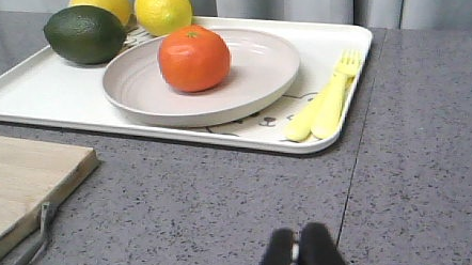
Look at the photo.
By my estimate, the plate at pixel [264, 67] is 22.7 inches from the camera.
By my estimate, the wooden cutting board is 16.1 inches from the camera.
By my estimate, the tray is 22.1 inches from the camera.
By my estimate, the orange at pixel [193, 57] is 19.8 inches from the camera.
In reality, the orange at pixel [193, 57] is 2.7 inches wide.
